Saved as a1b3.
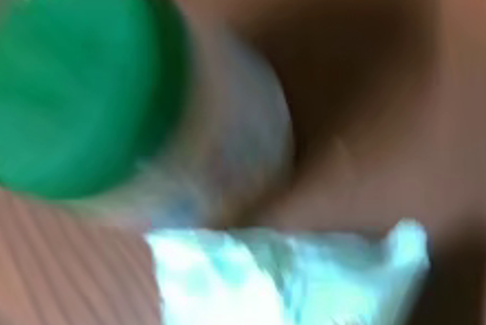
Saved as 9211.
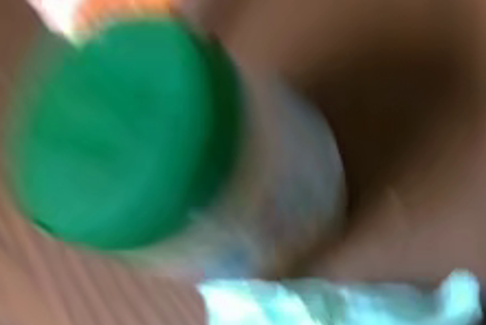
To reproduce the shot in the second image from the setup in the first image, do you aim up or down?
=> Up
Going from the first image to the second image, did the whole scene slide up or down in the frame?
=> Down
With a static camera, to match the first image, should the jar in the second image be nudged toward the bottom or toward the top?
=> Toward the top
